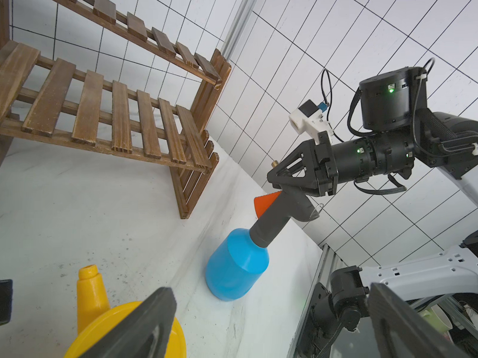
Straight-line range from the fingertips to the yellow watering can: 18 centimetres.
